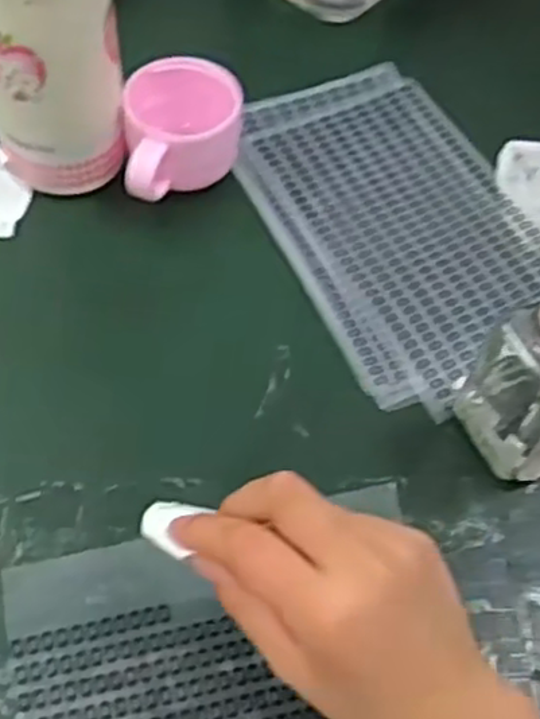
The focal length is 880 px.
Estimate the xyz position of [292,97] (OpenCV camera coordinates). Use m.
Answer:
(0.015, -0.169, 0.584)

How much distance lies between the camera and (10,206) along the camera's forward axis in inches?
20.46

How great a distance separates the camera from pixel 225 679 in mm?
375

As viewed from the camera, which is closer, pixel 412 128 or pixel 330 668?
pixel 330 668

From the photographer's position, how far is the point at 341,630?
29.8 cm

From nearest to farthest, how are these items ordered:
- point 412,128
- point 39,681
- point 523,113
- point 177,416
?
point 39,681
point 177,416
point 412,128
point 523,113

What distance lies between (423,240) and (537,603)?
221mm

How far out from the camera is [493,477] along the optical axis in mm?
443

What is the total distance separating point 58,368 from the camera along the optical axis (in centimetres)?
50.7

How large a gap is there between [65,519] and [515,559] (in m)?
0.217

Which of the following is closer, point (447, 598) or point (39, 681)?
point (447, 598)

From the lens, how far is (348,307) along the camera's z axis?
0.490m

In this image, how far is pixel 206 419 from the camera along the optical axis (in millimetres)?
488

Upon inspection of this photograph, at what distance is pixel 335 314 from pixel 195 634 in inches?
7.54

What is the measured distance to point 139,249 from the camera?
1.686 ft

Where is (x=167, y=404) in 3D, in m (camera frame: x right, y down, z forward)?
(-0.058, 0.026, 0.496)

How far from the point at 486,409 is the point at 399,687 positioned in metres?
0.175

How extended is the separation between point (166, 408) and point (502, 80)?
0.432 metres

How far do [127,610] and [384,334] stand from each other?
0.201 metres

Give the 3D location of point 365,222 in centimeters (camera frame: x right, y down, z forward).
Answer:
(5.7, -8.0, 52.7)

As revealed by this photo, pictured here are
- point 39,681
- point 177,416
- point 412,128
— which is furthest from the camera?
point 412,128

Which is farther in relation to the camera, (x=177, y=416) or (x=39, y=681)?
(x=177, y=416)

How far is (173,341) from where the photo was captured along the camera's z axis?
1.650 ft
